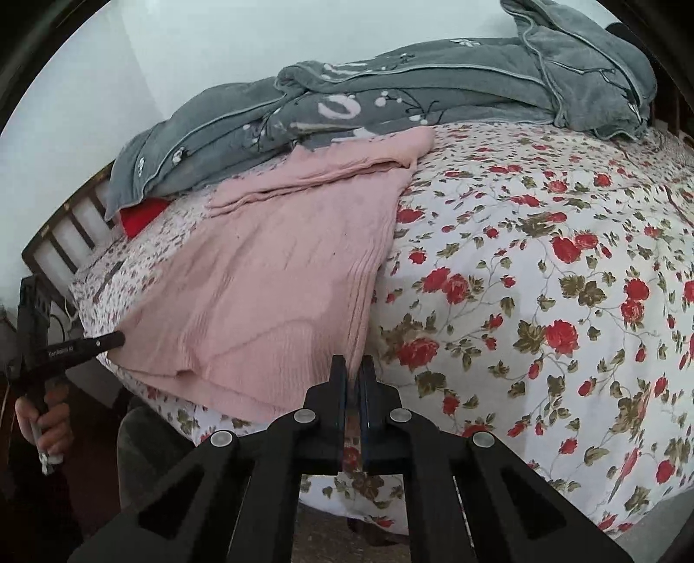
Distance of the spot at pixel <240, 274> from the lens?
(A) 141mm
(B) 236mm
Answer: (B)
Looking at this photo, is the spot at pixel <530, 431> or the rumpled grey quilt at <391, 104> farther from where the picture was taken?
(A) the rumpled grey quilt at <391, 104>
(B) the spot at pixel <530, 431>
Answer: (A)
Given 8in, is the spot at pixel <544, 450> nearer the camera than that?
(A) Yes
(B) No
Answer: (A)
